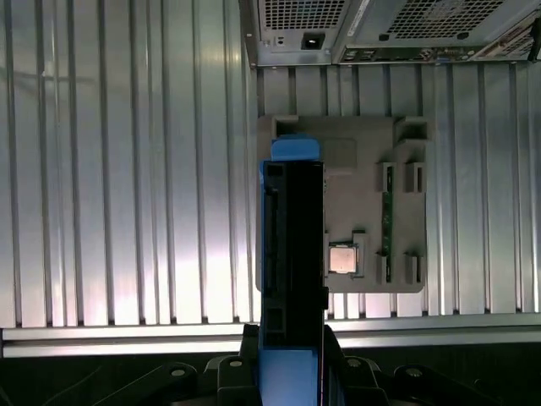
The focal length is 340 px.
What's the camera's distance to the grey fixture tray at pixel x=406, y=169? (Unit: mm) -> That's 410 mm.
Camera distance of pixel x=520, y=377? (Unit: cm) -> Around 42.5 cm.
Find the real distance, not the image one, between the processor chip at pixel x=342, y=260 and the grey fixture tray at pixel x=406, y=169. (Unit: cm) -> My estimate is 13.6 cm.
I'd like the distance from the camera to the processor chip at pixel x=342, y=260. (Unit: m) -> I'd say 0.404 m.
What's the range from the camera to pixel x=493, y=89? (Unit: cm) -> 41.8 cm or so.
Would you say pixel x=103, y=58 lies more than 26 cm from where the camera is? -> Yes.
